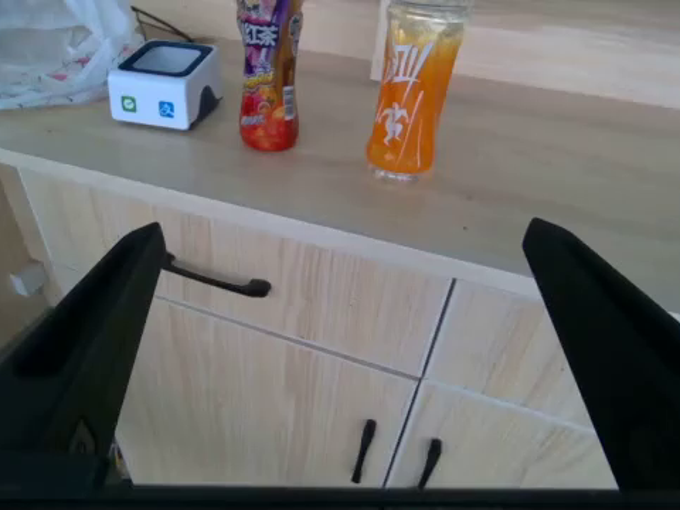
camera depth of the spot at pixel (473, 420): 20 inches
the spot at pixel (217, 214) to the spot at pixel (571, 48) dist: 23 inches
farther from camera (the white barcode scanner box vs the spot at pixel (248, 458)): The spot at pixel (248, 458)
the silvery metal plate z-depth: Can't see any silvery metal plate
